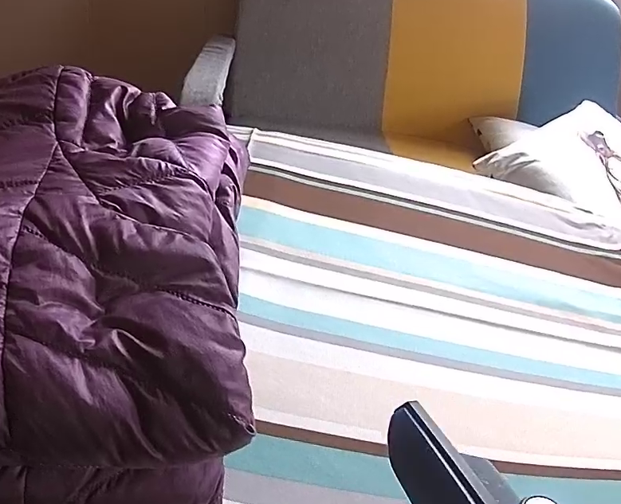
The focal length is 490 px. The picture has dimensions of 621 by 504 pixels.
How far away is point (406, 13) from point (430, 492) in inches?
46.84

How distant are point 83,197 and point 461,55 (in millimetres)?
1153

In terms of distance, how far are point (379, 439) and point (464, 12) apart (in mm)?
1146

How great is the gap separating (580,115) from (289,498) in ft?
3.553

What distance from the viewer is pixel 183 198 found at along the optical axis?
0.204 metres

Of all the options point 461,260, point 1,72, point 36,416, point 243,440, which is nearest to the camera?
point 36,416

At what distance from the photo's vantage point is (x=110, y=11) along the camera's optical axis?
4.347 feet

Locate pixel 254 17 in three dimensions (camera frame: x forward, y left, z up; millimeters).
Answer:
(1073, 107, 555)

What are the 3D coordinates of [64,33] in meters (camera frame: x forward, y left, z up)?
(1.354, 0.763, 0.736)

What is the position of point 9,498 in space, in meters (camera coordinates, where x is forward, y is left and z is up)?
(0.138, 0.105, -0.091)

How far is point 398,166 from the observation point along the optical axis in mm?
531

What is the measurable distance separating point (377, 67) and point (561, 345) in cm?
93.6

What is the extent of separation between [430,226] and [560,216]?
0.205m

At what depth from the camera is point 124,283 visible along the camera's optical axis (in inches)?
6.37

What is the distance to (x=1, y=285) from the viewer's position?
0.141 m

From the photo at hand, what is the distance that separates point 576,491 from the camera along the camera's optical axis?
0.229 m

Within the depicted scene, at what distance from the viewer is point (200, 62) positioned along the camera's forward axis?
878 mm

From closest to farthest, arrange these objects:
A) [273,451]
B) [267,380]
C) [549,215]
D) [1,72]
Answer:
[273,451] < [267,380] < [549,215] < [1,72]

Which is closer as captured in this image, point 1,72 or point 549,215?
point 549,215

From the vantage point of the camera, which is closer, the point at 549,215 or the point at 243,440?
the point at 243,440

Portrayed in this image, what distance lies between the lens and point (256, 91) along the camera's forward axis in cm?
113.3

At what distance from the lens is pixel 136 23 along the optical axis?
135.1 cm

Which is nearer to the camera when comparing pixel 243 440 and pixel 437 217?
pixel 243 440
